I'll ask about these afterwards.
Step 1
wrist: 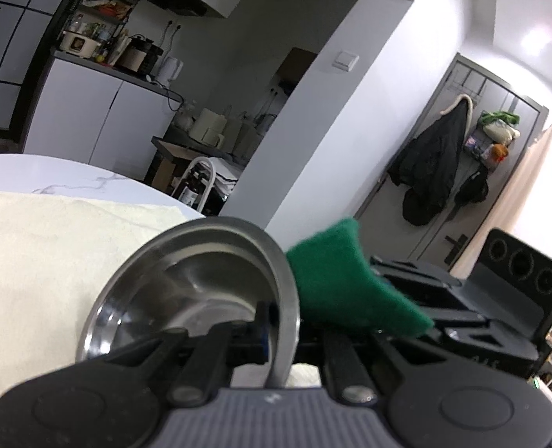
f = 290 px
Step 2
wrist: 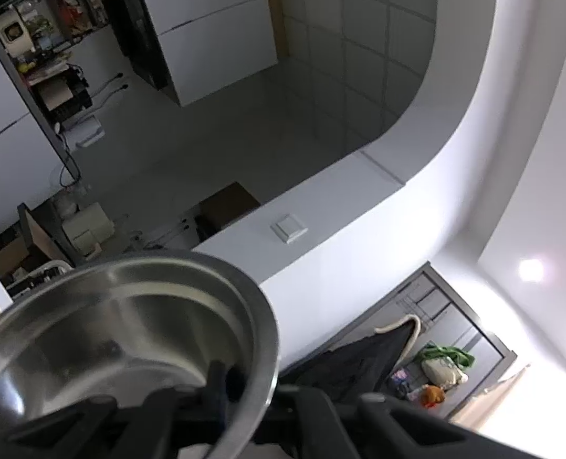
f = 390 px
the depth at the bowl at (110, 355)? 0.163 meters.
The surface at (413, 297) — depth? 2.009 meters.
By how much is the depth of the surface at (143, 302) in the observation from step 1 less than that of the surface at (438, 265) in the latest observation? 1.925 meters.
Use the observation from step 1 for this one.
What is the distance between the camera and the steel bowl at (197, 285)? 0.183 meters.
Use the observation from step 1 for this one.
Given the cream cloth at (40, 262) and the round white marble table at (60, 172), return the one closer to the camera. The cream cloth.
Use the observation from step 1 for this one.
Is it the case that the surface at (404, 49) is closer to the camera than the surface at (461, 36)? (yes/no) Yes.
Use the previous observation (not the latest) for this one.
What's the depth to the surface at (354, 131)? 1.192 meters.
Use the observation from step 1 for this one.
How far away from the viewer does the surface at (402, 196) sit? 1.700 meters.
